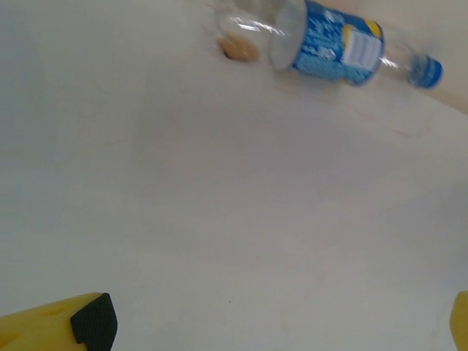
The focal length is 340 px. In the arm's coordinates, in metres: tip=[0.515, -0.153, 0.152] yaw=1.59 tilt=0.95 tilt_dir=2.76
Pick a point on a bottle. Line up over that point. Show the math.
Bottle: at (308, 37)
Going straight down, the gripper lands at: (178, 319)
Offset right in the picture ≈ 0.062 m
Offset up in the picture ≈ 0.191 m
Picture right, in the arm's axes = (cos(yaw), sin(yaw)) = (cos(1.59), sin(1.59)) = (-0.019, 1.000)
Picture up, in the arm's axes = (-sin(yaw), cos(yaw)) = (-1.000, -0.019)
Move = offset right · picture right + offset up · picture up = 0.062 · (-0.019, 1.000) + 0.191 · (-1.000, -0.019) = (-0.192, 0.058) m
Goal = tip + move = (0.515, -0.153) + (-0.192, 0.058) = (0.323, -0.095) m
Length of the move = √((-0.192)² + 0.058²) = 0.201 m
Already lined up (within 0.02 m)? 0.201 ≥ 0.02, so no
